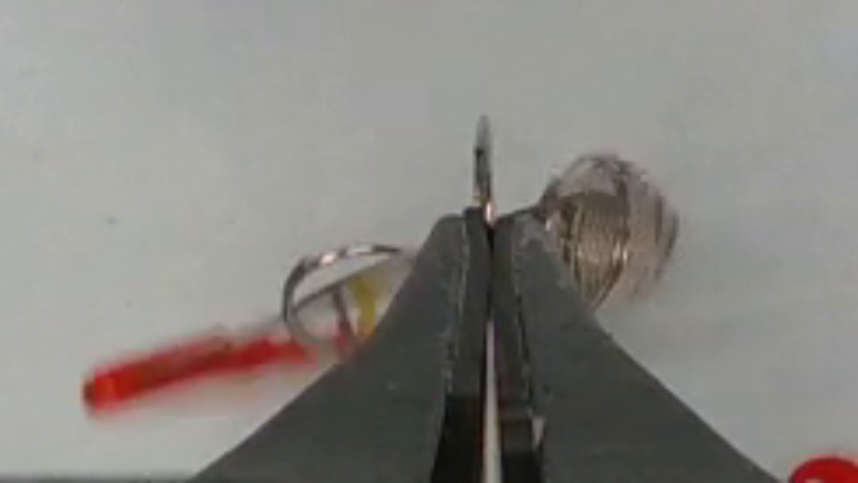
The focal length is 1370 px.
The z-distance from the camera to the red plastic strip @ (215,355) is 29 cm.
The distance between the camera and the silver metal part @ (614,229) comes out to 30 cm.
